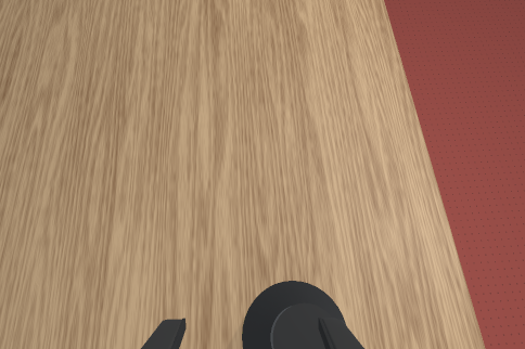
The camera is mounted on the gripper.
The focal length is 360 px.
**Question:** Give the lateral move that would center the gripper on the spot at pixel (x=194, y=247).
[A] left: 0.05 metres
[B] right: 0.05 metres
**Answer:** [A]

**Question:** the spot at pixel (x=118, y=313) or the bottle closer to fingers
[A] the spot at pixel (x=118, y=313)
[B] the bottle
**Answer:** [B]

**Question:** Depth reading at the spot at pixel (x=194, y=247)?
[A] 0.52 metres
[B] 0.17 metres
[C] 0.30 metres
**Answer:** [C]

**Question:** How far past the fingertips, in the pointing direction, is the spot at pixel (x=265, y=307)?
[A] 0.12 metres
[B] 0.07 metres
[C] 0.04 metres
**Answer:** [B]

